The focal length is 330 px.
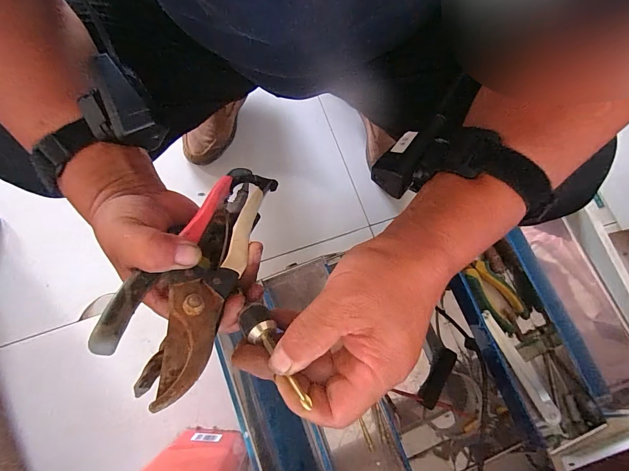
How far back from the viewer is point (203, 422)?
0.553 metres

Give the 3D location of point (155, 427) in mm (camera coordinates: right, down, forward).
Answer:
(-272, 329, 567)

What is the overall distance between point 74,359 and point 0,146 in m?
0.424

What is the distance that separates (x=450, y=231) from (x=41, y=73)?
311mm

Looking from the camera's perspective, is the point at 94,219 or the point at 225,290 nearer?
the point at 225,290

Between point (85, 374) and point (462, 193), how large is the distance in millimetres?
688

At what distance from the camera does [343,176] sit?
0.674 metres

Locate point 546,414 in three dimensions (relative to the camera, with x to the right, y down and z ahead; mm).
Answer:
(318, 246, 454)

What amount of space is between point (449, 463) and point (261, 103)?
30.10 inches

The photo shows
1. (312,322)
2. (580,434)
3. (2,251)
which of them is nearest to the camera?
(312,322)

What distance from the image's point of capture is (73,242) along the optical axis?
629mm

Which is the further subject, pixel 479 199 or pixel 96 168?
pixel 96 168

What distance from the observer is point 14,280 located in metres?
0.603

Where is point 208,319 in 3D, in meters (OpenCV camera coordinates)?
(-0.064, 0.051, 0.201)

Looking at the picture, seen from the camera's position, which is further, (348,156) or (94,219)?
(348,156)

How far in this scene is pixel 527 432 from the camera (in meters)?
0.423

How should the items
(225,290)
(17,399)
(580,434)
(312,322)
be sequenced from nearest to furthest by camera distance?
(312,322), (225,290), (580,434), (17,399)

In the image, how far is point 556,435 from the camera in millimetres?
442

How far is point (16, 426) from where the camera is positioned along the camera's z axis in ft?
1.756

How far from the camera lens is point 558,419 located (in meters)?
0.448

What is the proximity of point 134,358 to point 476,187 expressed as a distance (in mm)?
663

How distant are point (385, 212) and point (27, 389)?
69.8 cm

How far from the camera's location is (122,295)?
7.55 inches
